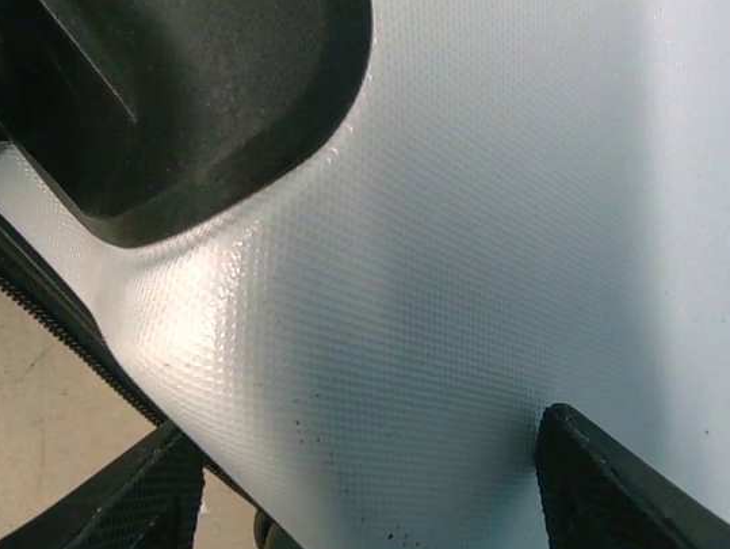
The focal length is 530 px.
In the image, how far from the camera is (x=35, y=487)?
0.236m

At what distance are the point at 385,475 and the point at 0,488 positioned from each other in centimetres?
22.3

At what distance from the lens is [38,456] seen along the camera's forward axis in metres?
0.235

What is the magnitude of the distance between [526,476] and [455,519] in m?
0.018

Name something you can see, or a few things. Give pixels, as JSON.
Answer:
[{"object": "dimpled shell", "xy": [471, 270]}]

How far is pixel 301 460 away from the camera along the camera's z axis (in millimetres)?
79

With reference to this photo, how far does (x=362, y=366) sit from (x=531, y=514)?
2.18 inches

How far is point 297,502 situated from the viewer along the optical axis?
0.082m

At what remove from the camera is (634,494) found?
0.210ft

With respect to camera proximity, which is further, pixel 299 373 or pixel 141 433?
pixel 141 433

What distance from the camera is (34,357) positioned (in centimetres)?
22.9

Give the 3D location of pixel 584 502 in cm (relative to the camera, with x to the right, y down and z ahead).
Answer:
(3.1, 3.2, 7.5)

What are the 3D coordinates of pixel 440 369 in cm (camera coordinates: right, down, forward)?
(1.2, 1.5, 8.8)

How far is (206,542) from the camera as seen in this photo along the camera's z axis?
0.915ft

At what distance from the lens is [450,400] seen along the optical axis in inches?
3.54

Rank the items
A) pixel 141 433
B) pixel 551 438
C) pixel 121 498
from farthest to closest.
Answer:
pixel 141 433, pixel 551 438, pixel 121 498

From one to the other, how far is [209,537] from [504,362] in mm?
245

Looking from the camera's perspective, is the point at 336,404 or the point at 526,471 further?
the point at 526,471
